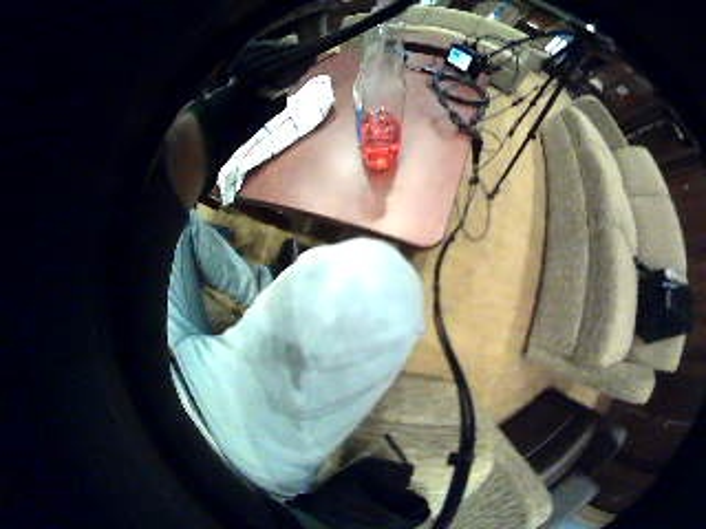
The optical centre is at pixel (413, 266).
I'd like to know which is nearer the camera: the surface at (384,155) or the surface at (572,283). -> the surface at (384,155)
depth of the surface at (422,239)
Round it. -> 0.24 meters
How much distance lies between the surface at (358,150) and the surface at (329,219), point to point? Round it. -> 0.12 meters
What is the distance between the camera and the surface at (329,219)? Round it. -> 0.24 meters
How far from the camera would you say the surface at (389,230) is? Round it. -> 0.24 meters
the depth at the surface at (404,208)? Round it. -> 0.24 meters
